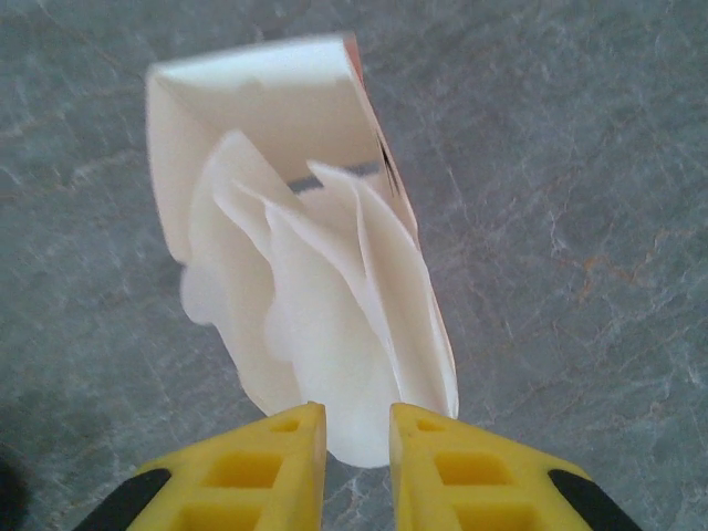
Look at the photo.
Question: Going by depth from the camera, is the spot at 135,80 the nearer one relative to the spot at 397,238?
Answer: no

Question: camera to the spot at 22,59 distance pls
Report lengths in centimeters. Just the number.
Answer: 23.8

Question: For this image, determine the depth of the spot at 485,356. Report lengths in centimeters. Just the number.
Answer: 22.9

Question: Estimate how far from the lens the spot at 413,123 is. Report lengths in centimeters. Just the number.
Answer: 24.9

Question: Hey, which is nearer the camera, the spot at 522,514 or the spot at 330,266?
Answer: spot at 522,514

Question: What's the distance between the spot at 413,123 and the spot at 135,80, in centimeters? Just the number.
Answer: 15.8

